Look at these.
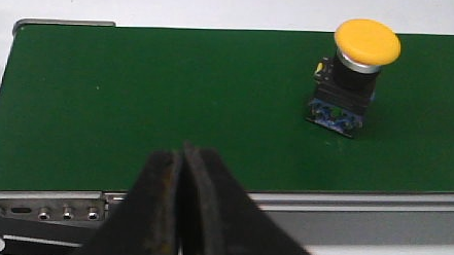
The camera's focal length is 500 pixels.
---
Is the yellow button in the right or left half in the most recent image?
right
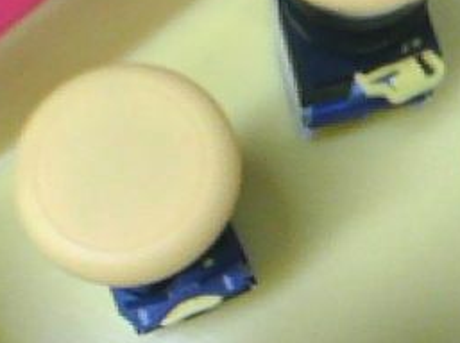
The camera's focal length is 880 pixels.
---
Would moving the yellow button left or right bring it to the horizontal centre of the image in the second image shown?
right
